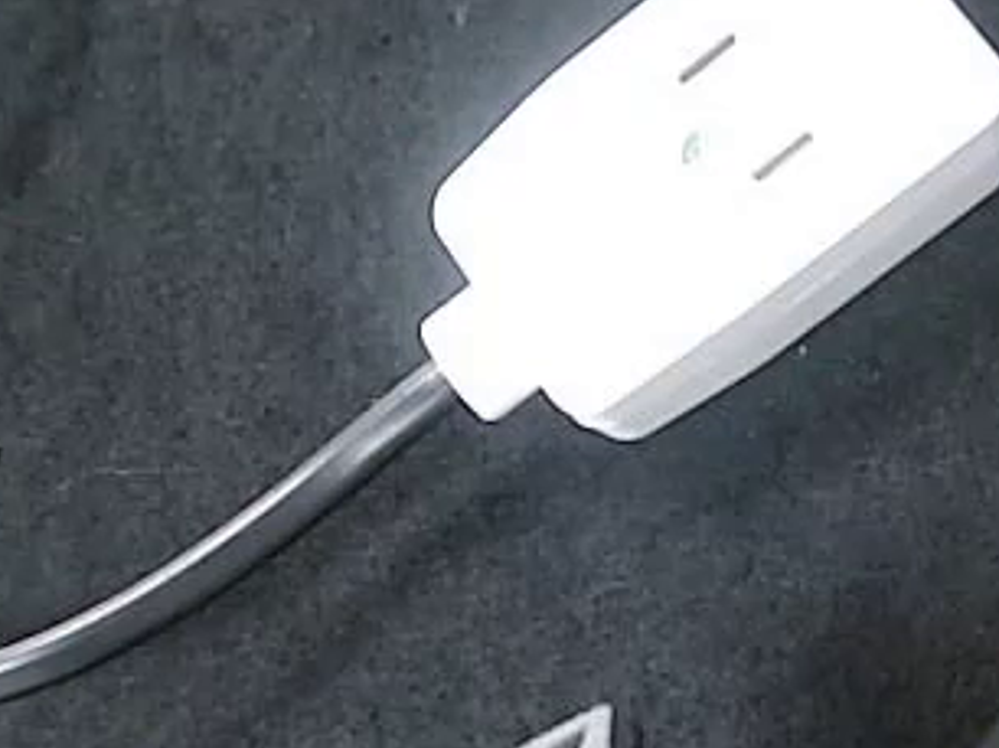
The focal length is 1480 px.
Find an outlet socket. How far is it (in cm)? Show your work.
Pixel: (719, 155)
Edge pixels: (587, 50), (808, 324)
Apparent span = sqrt((808 - 587)**2 + (324 - 50)**2) = 352 px
Actual span ~ 3.2 cm
Depth = focal length * actual span / apparent span = 1480 * 3.2 / 352 = 13.5 cm
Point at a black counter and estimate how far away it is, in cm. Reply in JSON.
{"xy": [181, 21], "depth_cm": 17.2}
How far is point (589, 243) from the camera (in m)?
0.134
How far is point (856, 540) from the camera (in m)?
0.144
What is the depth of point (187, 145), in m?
0.170
